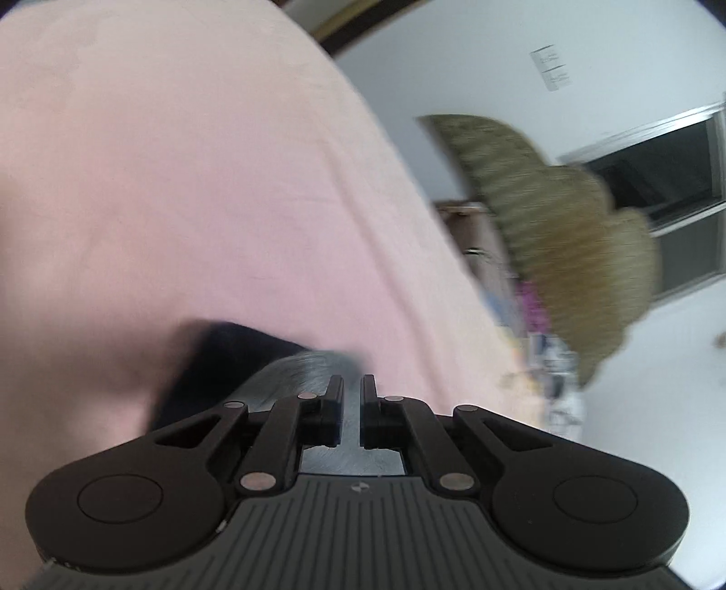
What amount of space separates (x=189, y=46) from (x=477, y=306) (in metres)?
0.620

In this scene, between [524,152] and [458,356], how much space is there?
1053mm

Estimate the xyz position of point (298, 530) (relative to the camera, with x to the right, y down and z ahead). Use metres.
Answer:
(-0.011, 0.038, 0.047)

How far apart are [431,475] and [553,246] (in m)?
1.595

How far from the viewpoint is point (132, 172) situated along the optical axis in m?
0.154

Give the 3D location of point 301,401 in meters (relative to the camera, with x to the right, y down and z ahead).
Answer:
(-0.018, 0.029, 0.099)

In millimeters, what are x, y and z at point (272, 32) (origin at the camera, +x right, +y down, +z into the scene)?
(-113, -349, 318)

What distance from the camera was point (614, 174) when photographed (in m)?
1.097

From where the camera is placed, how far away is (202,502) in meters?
0.051

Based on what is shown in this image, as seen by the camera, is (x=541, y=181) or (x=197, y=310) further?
(x=541, y=181)

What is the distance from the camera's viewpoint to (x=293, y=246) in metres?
0.258

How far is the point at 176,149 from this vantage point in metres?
0.183

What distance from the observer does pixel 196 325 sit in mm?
173

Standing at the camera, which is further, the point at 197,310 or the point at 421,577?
the point at 197,310

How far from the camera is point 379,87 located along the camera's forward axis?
1084mm

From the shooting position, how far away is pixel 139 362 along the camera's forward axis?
0.140 m

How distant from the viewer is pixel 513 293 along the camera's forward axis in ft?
4.200

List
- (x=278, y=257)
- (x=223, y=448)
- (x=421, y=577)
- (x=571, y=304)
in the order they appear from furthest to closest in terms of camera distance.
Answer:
(x=571, y=304)
(x=278, y=257)
(x=223, y=448)
(x=421, y=577)

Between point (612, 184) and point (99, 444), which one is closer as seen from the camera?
point (99, 444)

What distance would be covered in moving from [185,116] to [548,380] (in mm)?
1605

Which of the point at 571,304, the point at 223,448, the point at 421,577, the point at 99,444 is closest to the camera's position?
the point at 421,577

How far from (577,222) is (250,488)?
5.231ft

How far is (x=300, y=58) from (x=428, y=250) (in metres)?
0.331
